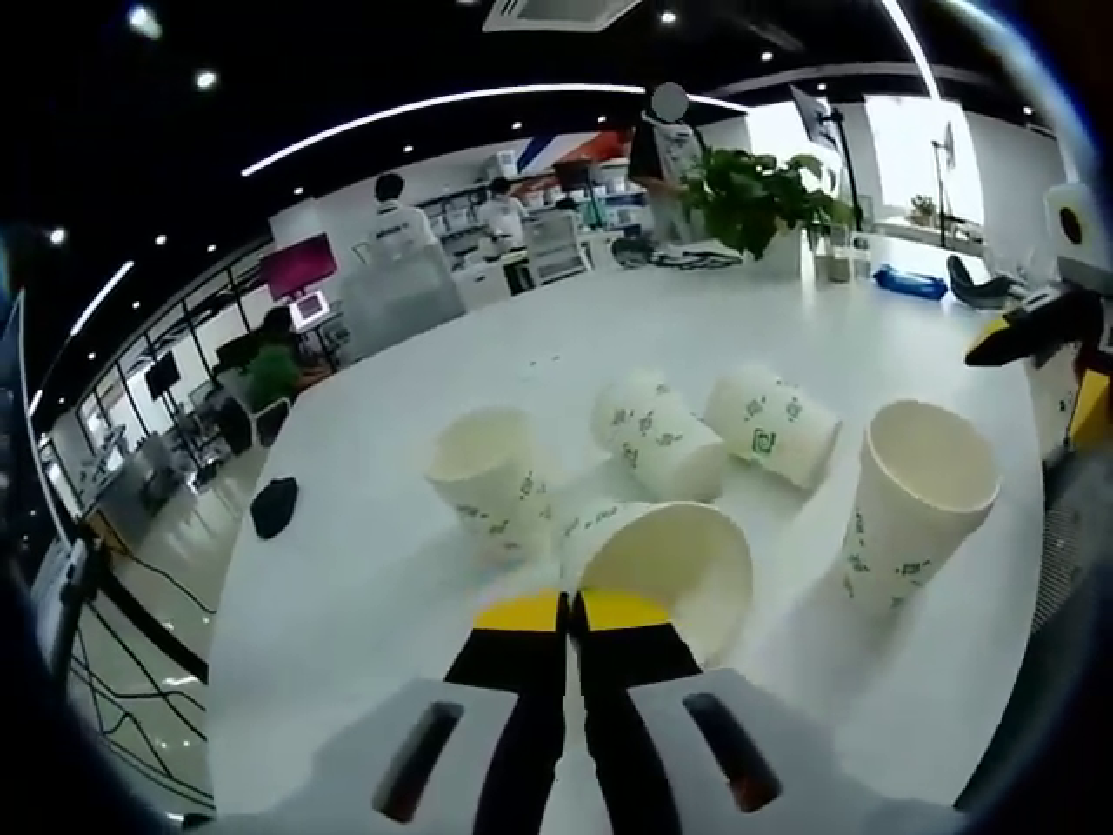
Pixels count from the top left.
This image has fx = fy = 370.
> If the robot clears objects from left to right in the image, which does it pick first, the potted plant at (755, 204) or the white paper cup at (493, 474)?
The white paper cup
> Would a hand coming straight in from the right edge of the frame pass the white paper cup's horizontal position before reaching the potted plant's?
No
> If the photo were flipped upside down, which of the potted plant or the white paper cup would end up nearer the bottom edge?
The potted plant
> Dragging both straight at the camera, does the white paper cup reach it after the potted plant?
No
